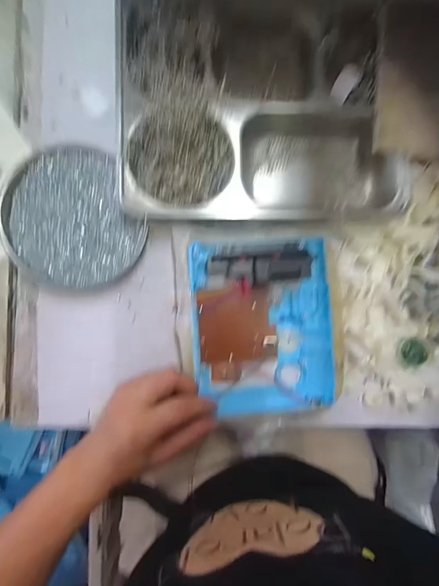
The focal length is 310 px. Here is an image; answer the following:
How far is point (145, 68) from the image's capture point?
0.303m

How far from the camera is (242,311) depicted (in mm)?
301

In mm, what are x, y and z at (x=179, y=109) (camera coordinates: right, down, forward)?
(-37, -169, 302)

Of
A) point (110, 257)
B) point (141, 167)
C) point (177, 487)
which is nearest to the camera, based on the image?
point (141, 167)

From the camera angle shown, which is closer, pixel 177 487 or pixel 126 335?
pixel 126 335

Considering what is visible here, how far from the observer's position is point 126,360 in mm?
333

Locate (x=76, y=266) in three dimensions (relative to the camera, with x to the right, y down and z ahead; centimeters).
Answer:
(-14.4, -2.6, 32.4)

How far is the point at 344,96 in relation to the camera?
328mm

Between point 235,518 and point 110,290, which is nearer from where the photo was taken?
point 235,518

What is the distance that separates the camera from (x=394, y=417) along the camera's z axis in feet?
1.108

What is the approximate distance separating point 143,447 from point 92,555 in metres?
0.498

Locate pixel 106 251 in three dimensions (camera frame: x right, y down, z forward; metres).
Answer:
(-0.115, -0.042, 0.329)

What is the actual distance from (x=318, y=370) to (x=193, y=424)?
0.130 metres

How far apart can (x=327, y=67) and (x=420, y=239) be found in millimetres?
196

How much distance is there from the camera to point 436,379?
33.6cm

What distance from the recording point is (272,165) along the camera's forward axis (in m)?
0.341

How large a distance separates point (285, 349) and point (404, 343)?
5.39 inches

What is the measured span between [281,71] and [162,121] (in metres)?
0.147

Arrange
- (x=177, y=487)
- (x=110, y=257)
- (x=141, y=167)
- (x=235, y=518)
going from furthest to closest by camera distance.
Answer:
(x=177, y=487), (x=110, y=257), (x=141, y=167), (x=235, y=518)

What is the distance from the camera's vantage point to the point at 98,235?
1.075 feet

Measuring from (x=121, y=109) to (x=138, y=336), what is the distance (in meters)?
0.218

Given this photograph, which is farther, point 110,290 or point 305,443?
point 305,443

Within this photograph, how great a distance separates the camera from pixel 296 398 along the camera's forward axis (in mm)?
301
